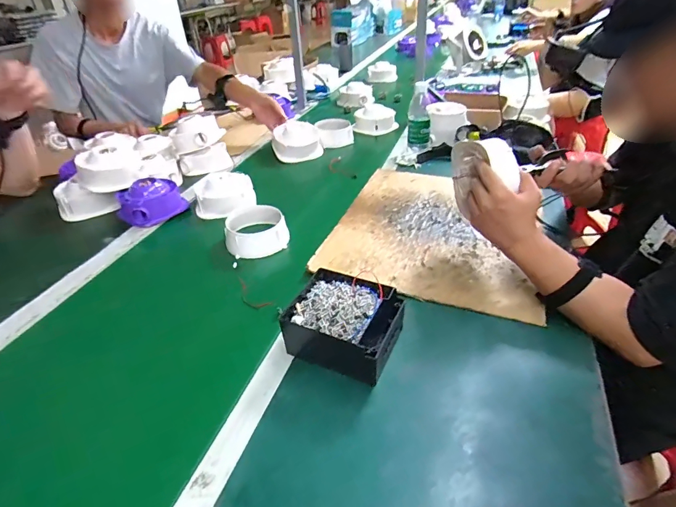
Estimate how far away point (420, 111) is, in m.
1.074
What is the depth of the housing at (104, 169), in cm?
89.9
